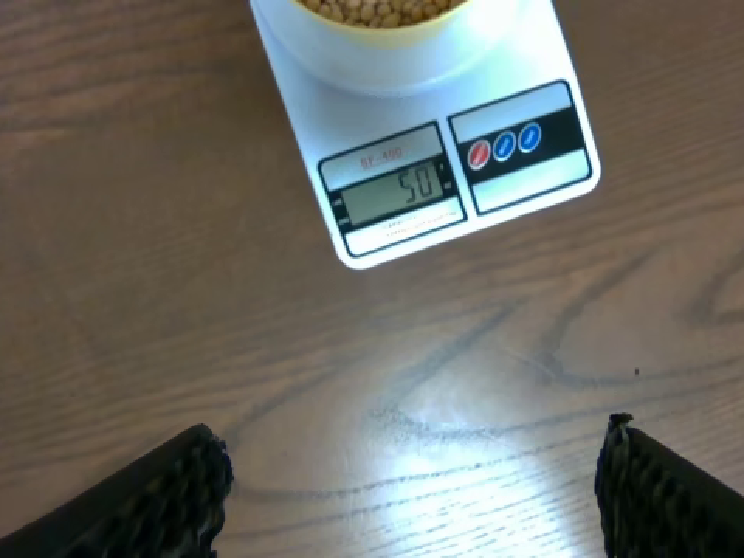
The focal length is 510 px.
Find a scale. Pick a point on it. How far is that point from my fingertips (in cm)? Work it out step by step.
Where the fingertips would meet: at (409, 458), depth ≈ 9.5 cm
Scale: at (436, 161), depth ≈ 26.9 cm
Ahead = object depth - fingertip depth = 26.9 - 9.5 = 17.4 cm
Right of the fingertips ≈ 1.3 cm
Down from the fingertips ≈ -9.7 cm
Straight-line distance = √(ahead² + right² + down²) = √(17.4² + 1.3² + (-9.7)²) = 20.0 cm
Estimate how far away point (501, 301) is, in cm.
29.1
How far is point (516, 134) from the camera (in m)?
0.269
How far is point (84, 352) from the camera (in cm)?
28.9
